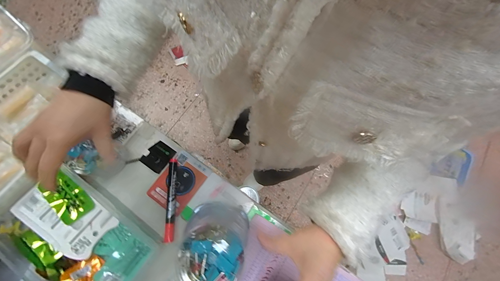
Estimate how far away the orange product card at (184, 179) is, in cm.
40.6
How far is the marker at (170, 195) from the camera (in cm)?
39.0
